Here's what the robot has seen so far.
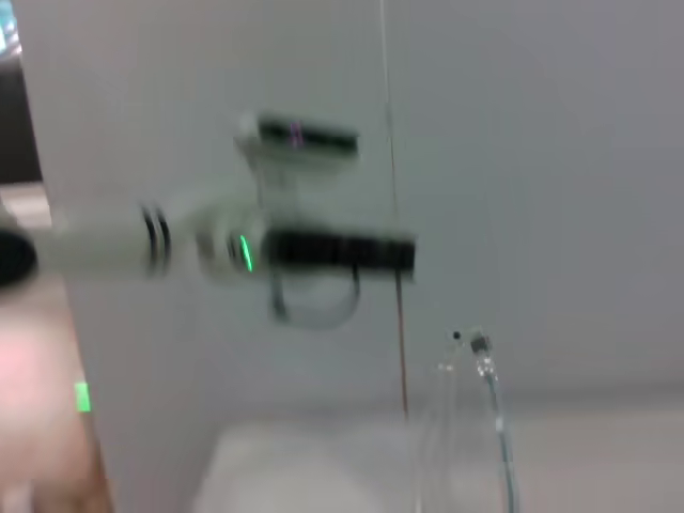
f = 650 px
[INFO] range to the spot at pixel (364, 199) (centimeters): 75.4
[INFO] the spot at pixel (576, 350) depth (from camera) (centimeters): 82.7
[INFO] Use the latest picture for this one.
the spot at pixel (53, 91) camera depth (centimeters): 71.5
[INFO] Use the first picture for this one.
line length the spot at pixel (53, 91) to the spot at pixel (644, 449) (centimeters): 73.1
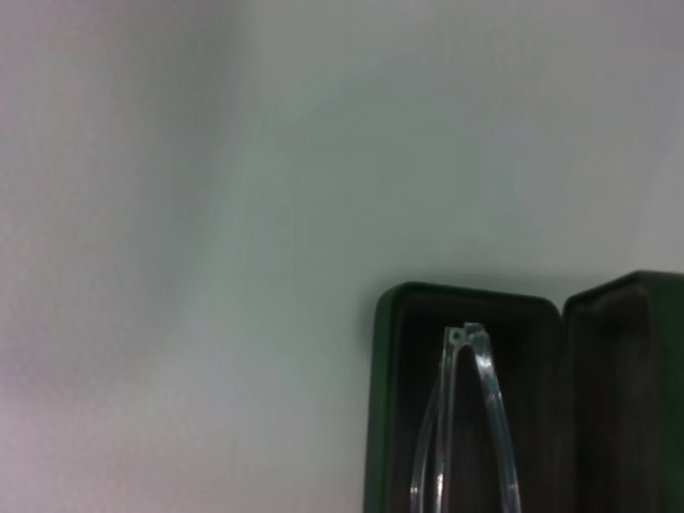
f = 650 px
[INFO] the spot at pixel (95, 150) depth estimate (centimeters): 22.3
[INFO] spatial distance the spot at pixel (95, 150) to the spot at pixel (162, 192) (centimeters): 2.6
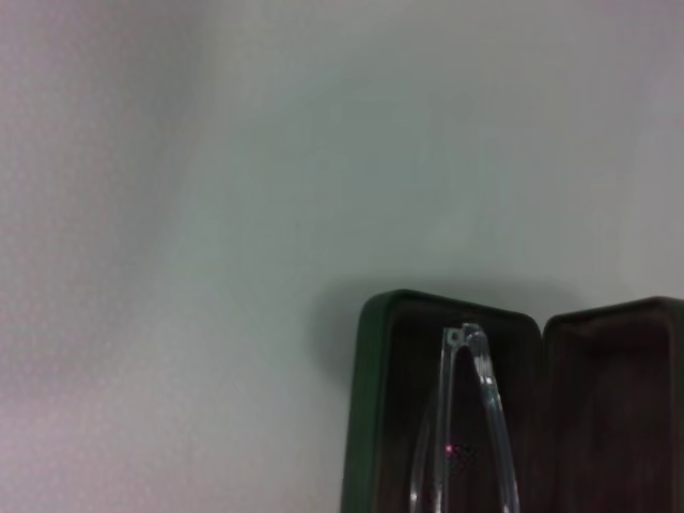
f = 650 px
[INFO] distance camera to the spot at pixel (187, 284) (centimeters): 21.2
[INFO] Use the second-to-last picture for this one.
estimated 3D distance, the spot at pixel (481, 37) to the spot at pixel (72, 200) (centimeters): 17.8
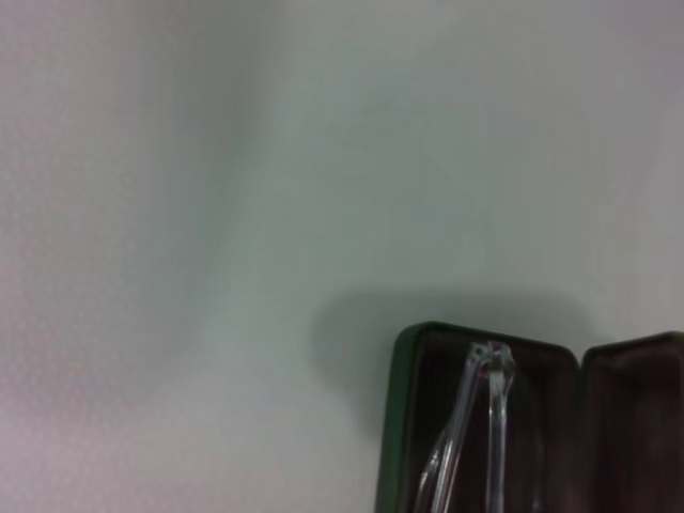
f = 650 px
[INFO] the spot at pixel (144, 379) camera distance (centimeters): 20.5
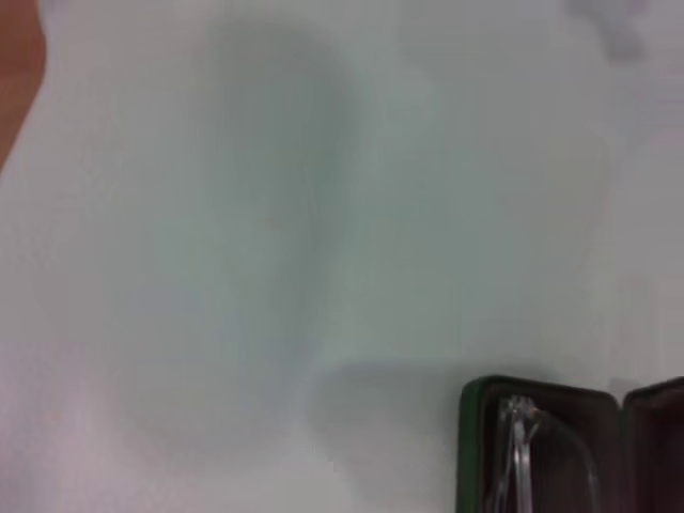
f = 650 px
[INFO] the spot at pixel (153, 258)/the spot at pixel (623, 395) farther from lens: spot at pixel (623, 395)
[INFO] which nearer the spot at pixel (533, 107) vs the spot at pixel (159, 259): spot at pixel (159, 259)
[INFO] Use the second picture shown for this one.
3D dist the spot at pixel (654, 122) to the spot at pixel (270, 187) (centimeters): 18.2
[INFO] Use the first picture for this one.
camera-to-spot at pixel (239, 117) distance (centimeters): 72.6
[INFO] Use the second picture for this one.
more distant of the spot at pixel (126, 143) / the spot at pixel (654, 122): spot at pixel (654, 122)
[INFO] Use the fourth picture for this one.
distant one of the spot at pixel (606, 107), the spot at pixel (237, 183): spot at pixel (606, 107)
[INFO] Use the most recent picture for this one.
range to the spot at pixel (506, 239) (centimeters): 29.6
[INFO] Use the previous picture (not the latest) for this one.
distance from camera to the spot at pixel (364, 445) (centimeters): 22.7
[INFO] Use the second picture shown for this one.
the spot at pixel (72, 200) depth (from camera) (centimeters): 21.7
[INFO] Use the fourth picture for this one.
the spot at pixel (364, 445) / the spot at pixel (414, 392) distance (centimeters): 2.5
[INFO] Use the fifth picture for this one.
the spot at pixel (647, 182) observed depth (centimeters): 33.7
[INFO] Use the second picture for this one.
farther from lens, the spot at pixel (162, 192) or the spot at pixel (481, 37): spot at pixel (481, 37)
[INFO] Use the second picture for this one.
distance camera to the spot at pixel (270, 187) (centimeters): 23.9
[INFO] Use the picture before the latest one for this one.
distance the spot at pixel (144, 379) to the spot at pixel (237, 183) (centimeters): 7.3
